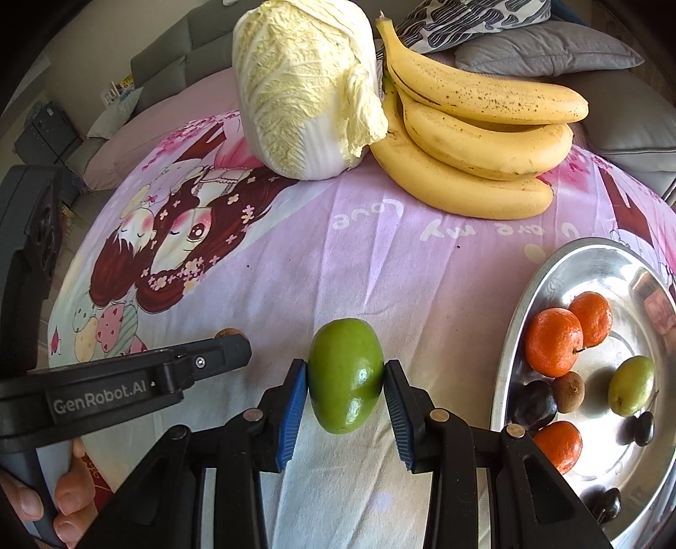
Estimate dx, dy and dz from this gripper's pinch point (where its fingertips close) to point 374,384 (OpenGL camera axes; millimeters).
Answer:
(13, -1, 23)

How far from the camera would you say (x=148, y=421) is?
0.498 feet

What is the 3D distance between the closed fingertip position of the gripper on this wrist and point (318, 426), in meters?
0.04

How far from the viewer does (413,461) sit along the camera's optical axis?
6.4 cm

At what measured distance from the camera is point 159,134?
506 millimetres

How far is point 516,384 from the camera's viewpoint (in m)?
0.12

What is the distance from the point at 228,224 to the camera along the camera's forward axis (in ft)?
0.72

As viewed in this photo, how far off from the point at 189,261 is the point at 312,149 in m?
0.15

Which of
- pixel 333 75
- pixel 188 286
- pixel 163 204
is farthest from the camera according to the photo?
pixel 163 204

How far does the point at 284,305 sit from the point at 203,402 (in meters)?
0.09

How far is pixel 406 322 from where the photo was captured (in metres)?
0.15

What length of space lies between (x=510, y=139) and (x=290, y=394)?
20.5 cm

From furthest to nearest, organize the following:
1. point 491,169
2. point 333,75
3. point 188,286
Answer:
point 188,286 > point 491,169 > point 333,75

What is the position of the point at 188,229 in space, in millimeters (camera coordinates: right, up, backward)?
(-159, 71, -227)

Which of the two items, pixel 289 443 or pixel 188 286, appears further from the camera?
pixel 188 286

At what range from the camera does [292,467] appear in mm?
128

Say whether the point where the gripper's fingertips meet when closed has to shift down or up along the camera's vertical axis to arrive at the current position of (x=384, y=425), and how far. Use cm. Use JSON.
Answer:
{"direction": "down", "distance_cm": 3.4}

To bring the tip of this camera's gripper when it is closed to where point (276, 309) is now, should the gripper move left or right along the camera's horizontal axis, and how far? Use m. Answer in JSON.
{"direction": "left", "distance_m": 0.046}

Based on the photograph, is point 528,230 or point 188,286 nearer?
point 528,230

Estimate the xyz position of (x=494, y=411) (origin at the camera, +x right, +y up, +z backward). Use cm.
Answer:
(7.1, -5.3, -9.8)

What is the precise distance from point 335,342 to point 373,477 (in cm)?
8.3

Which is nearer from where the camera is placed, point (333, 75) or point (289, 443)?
point (289, 443)

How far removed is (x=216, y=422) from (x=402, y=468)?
0.400 feet

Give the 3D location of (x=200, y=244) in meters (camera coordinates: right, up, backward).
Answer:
(-0.135, 0.051, -0.217)

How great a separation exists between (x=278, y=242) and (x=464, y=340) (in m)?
0.15

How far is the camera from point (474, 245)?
164mm

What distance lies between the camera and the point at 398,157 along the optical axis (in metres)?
0.17
